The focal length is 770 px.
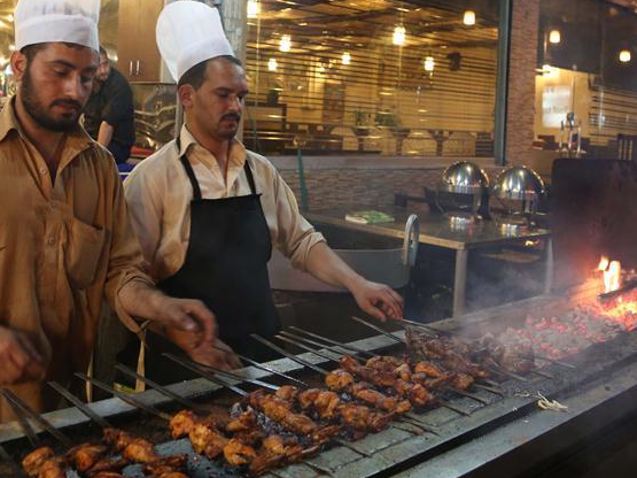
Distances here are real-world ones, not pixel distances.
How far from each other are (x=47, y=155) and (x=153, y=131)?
6.24 m

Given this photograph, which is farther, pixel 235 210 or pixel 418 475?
pixel 235 210

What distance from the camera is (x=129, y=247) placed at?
292 centimetres

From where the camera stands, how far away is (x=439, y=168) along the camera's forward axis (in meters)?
11.7

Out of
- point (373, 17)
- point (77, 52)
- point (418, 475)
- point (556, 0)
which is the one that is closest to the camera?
point (418, 475)

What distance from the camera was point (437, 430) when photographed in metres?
2.49

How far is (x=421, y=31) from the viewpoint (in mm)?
11258

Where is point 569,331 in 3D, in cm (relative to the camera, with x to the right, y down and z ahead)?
(129, 48, 413)

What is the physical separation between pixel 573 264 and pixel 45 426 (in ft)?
13.3

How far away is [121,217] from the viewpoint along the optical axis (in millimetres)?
2913

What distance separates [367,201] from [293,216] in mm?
6673

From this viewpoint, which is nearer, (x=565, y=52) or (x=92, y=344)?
(x=92, y=344)

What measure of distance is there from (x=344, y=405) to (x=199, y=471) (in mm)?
623

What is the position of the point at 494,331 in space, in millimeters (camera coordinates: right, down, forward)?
(881, 466, 3999)

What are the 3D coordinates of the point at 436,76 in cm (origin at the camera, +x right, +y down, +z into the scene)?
(175, -242, 1166)

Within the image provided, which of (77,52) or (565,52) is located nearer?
(77,52)

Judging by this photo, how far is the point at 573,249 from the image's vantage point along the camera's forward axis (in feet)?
17.6

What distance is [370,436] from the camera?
2446 millimetres

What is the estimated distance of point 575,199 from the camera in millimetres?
5323

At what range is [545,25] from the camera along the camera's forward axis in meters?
13.4

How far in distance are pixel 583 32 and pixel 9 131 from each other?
13.7 meters

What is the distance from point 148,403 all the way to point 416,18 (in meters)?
9.52

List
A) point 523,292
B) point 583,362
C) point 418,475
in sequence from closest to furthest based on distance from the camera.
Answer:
point 418,475 < point 583,362 < point 523,292
